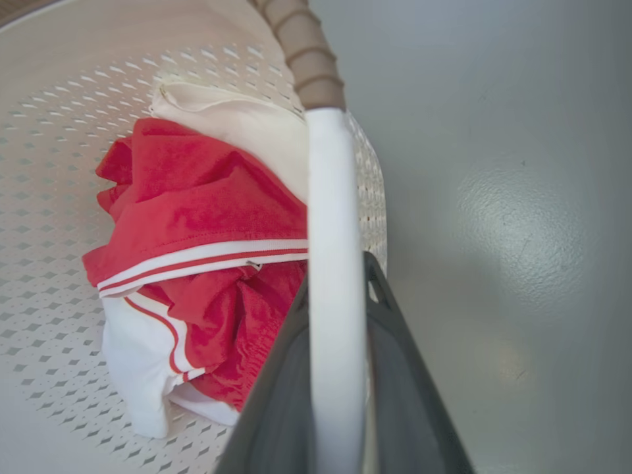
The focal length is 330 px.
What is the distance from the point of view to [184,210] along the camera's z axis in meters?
0.16

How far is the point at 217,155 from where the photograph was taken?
0.566 ft

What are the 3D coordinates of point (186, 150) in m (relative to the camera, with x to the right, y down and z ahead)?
(-0.069, -0.046, 0.175)

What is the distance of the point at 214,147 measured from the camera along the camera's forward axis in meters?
0.17

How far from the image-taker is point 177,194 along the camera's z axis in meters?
0.16

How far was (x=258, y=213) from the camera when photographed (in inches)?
6.38

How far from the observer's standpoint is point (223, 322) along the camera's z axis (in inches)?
6.55

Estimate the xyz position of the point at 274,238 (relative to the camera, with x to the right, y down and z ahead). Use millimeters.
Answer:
(-20, 1, 157)

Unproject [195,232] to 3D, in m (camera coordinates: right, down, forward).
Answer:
(-0.056, -0.002, 0.153)

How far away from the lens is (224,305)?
0.544 feet

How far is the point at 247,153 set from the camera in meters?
0.17

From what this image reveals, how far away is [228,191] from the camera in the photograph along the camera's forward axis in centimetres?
16.4
